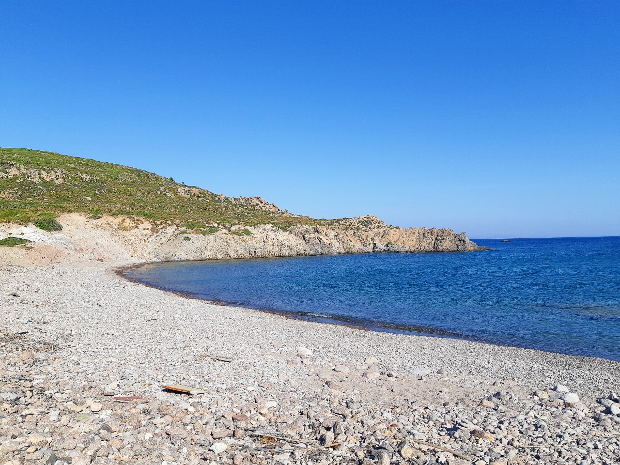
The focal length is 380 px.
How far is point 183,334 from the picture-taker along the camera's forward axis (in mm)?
16469

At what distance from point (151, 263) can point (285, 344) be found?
54247 mm

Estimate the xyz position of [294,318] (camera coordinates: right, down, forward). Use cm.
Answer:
(-96, 542, 2373)

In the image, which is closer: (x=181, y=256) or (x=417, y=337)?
(x=417, y=337)

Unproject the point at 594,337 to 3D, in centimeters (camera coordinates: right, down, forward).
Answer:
(1430, 529, 1895)

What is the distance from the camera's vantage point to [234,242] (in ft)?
251

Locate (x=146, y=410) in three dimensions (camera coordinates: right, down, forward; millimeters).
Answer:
(-3597, 3915, 8289)

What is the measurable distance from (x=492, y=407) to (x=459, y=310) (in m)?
17.7

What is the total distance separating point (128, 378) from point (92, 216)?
215ft

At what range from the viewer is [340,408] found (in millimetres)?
9203

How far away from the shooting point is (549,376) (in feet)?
42.5

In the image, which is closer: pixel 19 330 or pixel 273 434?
pixel 273 434

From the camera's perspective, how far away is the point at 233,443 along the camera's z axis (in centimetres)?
727

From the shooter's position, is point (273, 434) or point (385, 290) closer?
point (273, 434)

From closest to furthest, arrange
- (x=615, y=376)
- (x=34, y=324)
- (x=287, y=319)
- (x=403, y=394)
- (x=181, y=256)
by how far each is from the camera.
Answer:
(x=403, y=394) < (x=615, y=376) < (x=34, y=324) < (x=287, y=319) < (x=181, y=256)

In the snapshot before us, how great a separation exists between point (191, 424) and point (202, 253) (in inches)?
2608

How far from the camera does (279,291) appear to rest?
35.1 meters

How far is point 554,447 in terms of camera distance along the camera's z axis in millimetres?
7668

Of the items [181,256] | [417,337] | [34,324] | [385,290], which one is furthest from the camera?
[181,256]

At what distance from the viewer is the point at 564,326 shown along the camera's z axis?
21516 mm

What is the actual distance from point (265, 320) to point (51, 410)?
1416 cm

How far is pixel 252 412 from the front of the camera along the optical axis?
8750 millimetres

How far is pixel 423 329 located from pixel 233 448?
1652 centimetres
